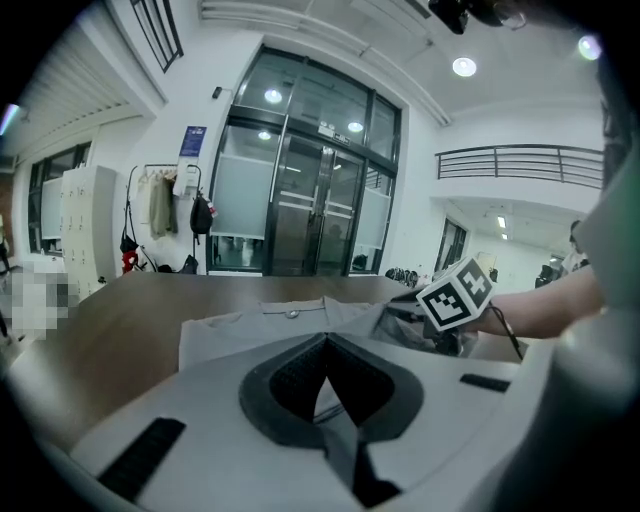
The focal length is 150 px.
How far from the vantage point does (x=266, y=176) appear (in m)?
2.143

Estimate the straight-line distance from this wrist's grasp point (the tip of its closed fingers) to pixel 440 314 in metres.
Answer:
0.161

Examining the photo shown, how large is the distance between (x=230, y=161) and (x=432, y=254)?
524.3cm

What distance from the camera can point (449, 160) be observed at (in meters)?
2.839

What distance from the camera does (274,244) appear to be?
2449 mm

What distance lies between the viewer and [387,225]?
3.281m

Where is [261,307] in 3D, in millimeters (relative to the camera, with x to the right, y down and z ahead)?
(-151, 122, 346)

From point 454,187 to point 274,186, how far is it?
12.971 feet

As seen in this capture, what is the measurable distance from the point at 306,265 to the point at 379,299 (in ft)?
7.650

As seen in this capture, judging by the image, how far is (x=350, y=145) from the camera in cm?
241.7

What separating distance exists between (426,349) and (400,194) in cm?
348.5

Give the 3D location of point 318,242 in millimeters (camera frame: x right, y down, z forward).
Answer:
(-86, -278, 2751)

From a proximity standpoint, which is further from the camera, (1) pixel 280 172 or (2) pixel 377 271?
(2) pixel 377 271

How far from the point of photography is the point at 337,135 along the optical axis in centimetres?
227.1

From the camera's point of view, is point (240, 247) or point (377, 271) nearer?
point (240, 247)

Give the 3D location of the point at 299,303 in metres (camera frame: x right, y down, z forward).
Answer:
(-0.065, 0.126, 0.403)

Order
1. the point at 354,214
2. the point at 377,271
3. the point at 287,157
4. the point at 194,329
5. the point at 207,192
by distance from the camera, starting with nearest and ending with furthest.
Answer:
the point at 194,329 < the point at 207,192 < the point at 287,157 < the point at 354,214 < the point at 377,271

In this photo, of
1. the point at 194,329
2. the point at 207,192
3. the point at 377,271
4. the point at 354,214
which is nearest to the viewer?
the point at 194,329

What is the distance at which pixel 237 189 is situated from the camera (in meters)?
2.026

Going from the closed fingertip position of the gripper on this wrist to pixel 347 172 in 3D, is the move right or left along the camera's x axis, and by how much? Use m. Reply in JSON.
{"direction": "right", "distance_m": 0.450}

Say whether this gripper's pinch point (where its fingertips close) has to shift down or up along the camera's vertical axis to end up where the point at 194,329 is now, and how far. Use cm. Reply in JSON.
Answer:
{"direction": "down", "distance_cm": 8.1}

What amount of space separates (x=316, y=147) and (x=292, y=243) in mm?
1739

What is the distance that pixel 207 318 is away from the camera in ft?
0.852

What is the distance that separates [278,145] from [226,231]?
1.607 m

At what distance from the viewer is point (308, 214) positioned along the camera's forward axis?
8.370 ft

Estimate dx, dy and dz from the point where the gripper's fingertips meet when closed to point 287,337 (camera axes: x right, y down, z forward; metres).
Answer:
(-0.078, 0.103, 0.162)

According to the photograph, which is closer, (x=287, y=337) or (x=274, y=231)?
(x=287, y=337)
